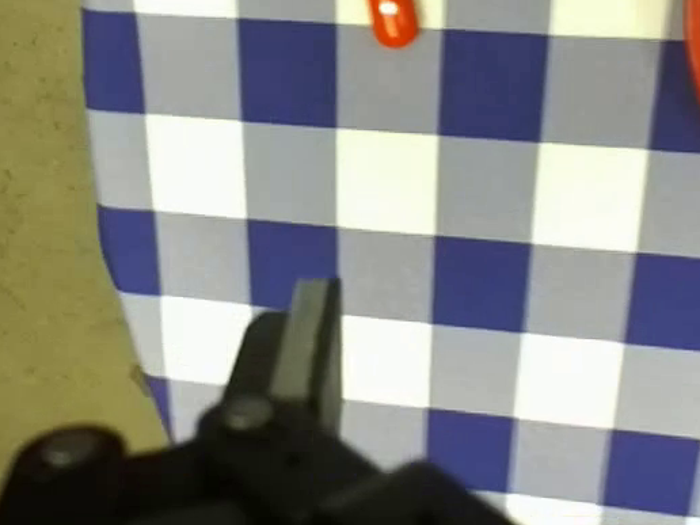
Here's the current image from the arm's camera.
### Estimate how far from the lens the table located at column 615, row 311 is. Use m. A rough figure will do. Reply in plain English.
The depth of the table located at column 615, row 311 is 0.41 m.

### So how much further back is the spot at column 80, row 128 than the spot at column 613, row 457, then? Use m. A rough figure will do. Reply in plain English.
From the viewpoint, the spot at column 80, row 128 is farther than the spot at column 613, row 457 by approximately 0.83 m.

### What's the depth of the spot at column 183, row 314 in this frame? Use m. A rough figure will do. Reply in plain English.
The depth of the spot at column 183, row 314 is 0.46 m.

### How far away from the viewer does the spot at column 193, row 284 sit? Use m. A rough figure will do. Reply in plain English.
From the viewpoint of this photo, the spot at column 193, row 284 is 0.45 m away.

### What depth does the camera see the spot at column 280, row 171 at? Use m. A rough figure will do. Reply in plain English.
As far as I can tell, the spot at column 280, row 171 is 0.42 m from the camera.

